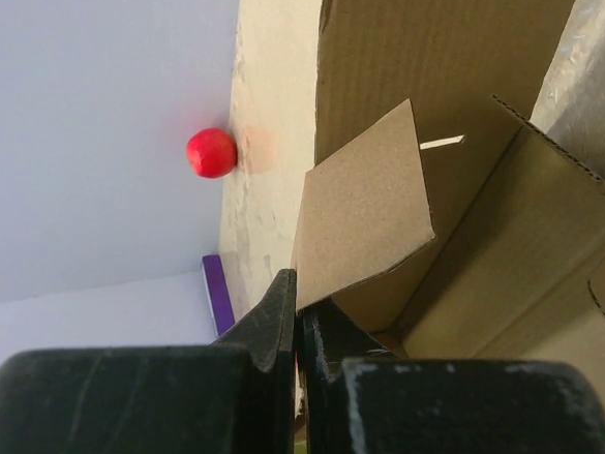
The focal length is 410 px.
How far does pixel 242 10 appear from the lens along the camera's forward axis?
51.1 cm

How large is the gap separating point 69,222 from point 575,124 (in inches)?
29.78

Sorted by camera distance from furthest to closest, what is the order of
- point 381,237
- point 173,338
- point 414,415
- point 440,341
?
point 173,338
point 440,341
point 381,237
point 414,415

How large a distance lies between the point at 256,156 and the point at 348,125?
0.427 meters

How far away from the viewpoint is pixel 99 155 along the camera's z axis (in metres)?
0.626

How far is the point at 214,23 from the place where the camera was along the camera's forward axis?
1.749 feet

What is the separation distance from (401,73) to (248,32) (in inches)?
17.21

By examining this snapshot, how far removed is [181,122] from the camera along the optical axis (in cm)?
63.3

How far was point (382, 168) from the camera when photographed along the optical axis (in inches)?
4.09

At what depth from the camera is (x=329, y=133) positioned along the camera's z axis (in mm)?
125

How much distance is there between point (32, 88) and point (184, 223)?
36.7cm

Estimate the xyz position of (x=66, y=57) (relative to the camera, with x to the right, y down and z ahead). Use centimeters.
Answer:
(-29.1, -20.9, 50.0)

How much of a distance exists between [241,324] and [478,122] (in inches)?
4.47

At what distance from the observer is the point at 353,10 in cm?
10.3

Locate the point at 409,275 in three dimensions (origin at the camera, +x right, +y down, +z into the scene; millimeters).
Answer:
(60, 27, 228)

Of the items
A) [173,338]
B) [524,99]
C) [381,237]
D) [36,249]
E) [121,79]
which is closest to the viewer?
[381,237]

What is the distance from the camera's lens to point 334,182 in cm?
11.8

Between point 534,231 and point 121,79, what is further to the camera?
point 121,79

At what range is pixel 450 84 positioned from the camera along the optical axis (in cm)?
13.0

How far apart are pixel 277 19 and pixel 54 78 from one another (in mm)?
310

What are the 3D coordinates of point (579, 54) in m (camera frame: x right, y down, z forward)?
(0.101, -0.063, 0.147)

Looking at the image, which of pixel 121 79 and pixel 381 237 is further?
pixel 121 79
